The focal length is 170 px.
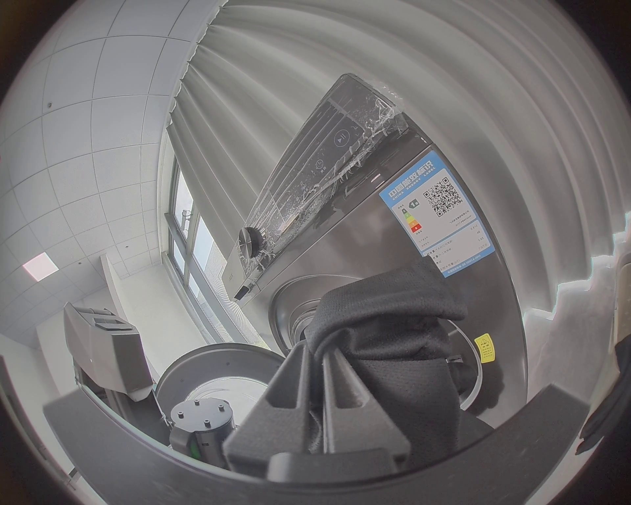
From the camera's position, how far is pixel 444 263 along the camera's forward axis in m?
0.145

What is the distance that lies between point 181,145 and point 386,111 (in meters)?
1.803

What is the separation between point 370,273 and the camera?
0.199 meters

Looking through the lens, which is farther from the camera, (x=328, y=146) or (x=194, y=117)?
(x=194, y=117)

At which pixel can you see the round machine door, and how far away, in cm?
(220,355), 35.0 cm

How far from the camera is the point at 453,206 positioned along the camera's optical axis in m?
0.125

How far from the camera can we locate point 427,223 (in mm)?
143

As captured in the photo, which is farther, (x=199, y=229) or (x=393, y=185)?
(x=199, y=229)

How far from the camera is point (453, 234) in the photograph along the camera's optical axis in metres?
0.132

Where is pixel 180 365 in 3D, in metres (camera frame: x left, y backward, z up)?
(0.331, -0.299, -0.278)

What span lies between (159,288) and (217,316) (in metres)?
1.972

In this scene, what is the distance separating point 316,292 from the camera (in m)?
0.275

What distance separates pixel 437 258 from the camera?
0.148 meters

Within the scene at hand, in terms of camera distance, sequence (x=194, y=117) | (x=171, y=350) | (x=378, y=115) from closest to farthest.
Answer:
(x=378, y=115)
(x=194, y=117)
(x=171, y=350)

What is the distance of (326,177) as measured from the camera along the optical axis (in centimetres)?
17.5

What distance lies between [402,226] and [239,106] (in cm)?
111.7

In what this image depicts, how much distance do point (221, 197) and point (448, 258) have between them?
1.216 metres

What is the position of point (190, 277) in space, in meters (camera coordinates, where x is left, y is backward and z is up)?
(2.496, -2.926, -0.515)
